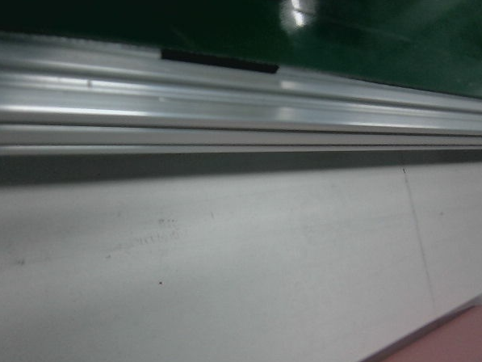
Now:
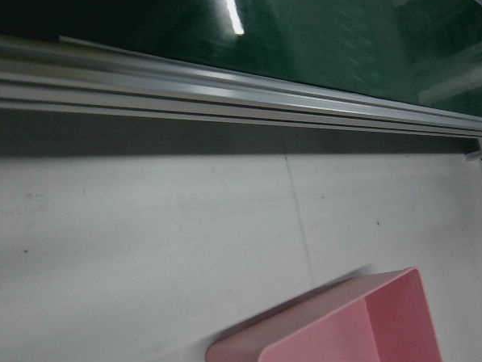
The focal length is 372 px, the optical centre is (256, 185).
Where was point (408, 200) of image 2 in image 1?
out of view
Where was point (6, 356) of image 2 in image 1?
out of view
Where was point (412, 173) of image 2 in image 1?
out of view
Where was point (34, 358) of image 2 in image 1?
out of view
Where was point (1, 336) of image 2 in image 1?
out of view
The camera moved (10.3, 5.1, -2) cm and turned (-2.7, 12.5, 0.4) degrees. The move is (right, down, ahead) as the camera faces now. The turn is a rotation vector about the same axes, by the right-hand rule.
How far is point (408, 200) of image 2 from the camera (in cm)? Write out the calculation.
Same point in image 1: out of view, so can't triangulate
Estimated depth ≈ 92.2 cm
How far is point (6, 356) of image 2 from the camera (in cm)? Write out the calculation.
Same point in image 1: out of view, so can't triangulate
Estimated depth ≈ 30.8 cm
